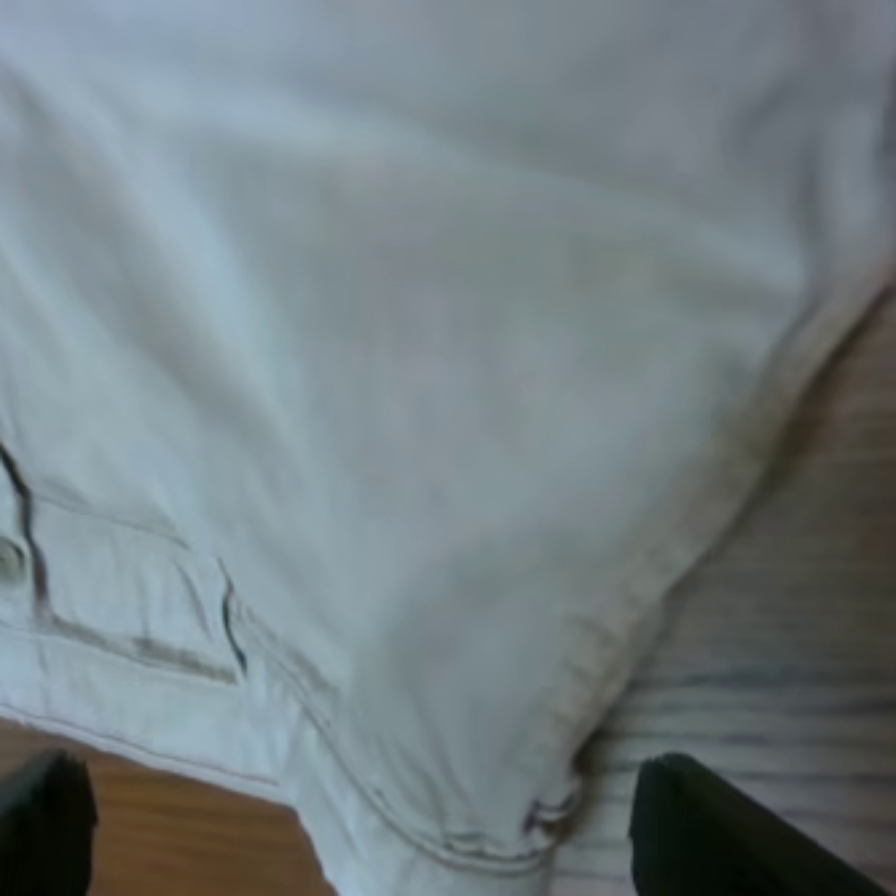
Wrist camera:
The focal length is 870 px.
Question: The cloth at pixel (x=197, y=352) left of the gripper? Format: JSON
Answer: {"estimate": true}

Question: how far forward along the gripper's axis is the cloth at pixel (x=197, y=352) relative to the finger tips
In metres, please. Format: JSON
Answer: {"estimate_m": 0.162}

